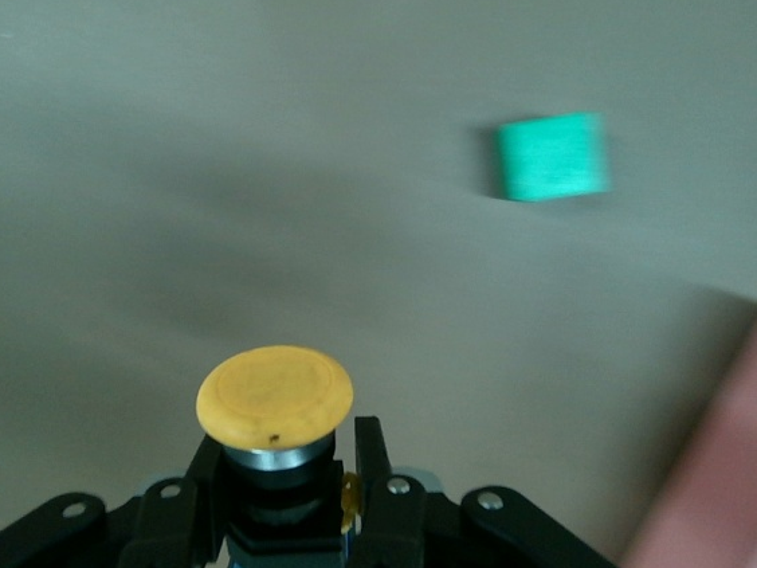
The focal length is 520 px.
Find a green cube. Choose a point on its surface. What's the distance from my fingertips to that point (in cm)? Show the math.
Where the fingertips would meet: pixel (296, 442), depth ≈ 16.4 cm
Green cube: pixel (552, 157), depth ≈ 31.5 cm
Forward = object depth - fingertip depth = 31.5 - 16.4 = 15.1 cm
Right of the fingertips ≈ 14.6 cm
Down from the fingertips ≈ -11.8 cm
Total distance = √(forward² + right² + down²) = √(15.1² + 14.6² + (-11.8)²) = 24.1 cm
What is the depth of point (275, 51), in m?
0.376
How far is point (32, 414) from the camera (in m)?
0.449
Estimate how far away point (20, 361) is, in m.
0.443
